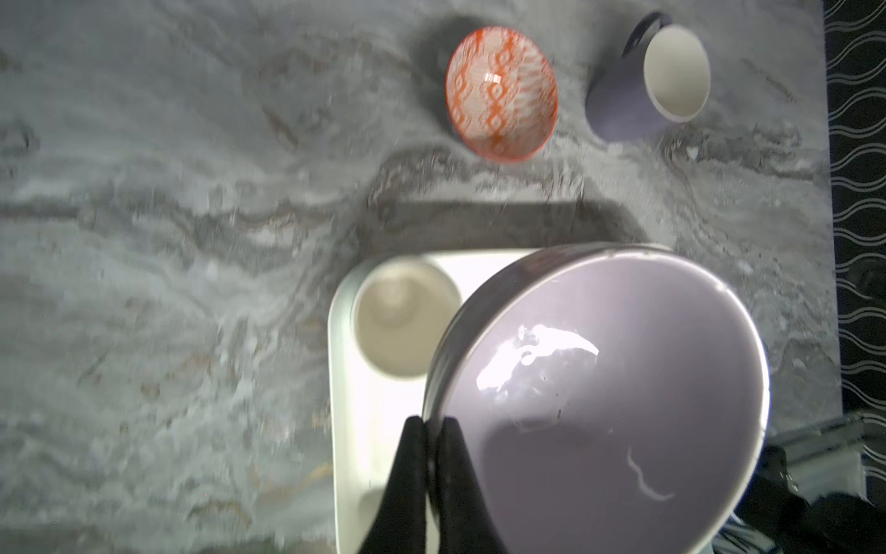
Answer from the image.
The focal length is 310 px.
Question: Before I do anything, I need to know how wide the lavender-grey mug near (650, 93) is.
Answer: 9.6 cm

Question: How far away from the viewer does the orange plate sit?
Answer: 33.4 cm

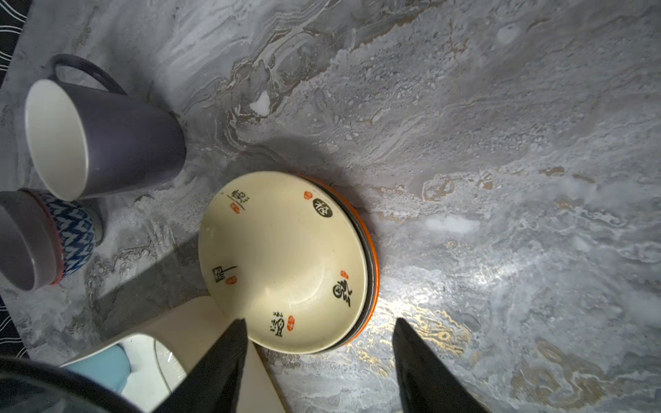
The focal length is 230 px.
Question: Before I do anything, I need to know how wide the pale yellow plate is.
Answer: 15.1 cm

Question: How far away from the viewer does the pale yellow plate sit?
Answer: 21.3 cm

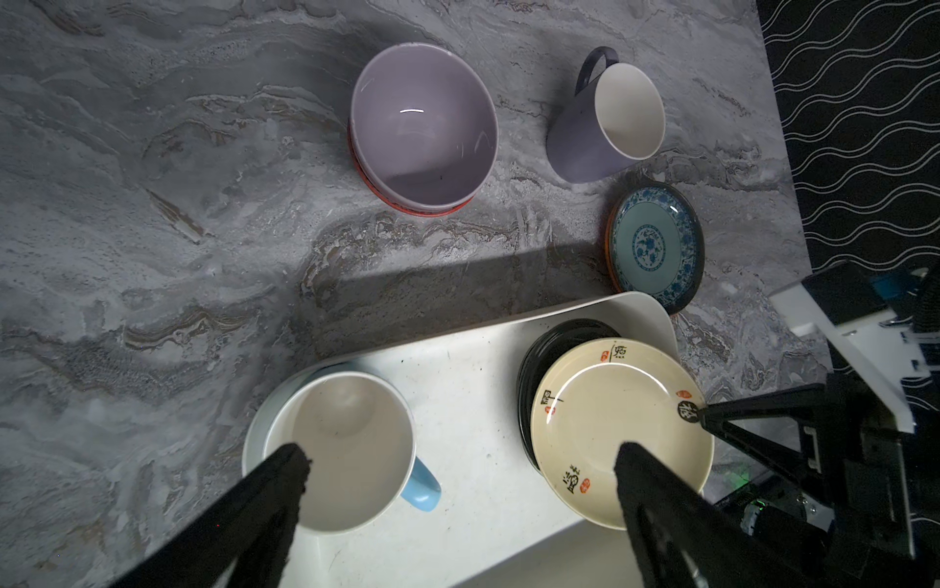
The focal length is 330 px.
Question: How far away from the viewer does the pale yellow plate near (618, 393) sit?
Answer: 31.8 cm

